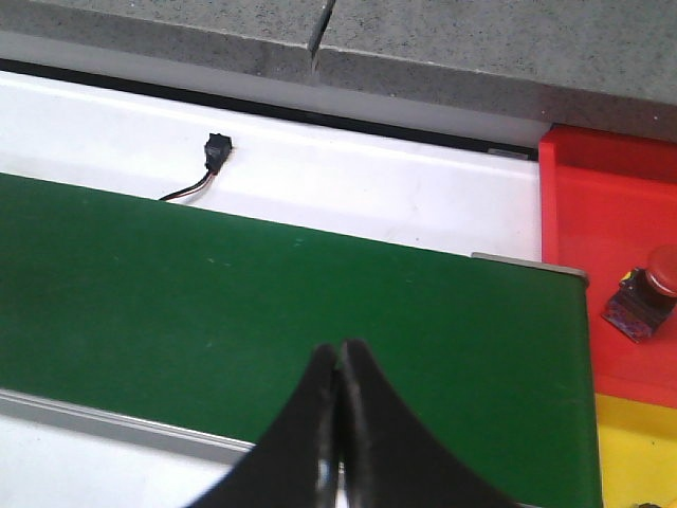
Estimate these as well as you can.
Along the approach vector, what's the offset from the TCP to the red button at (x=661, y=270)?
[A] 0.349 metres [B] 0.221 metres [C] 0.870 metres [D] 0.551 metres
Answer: [B] 0.221 metres
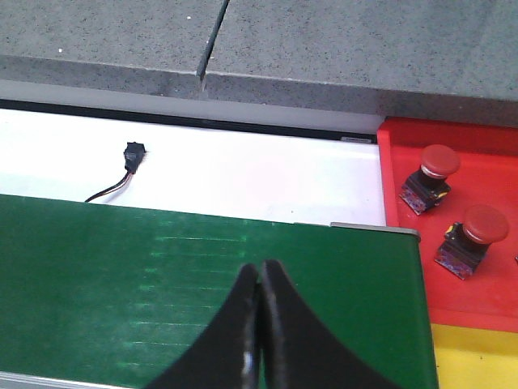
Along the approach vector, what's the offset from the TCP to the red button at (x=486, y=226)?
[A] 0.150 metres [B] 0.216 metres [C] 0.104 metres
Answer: [B] 0.216 metres
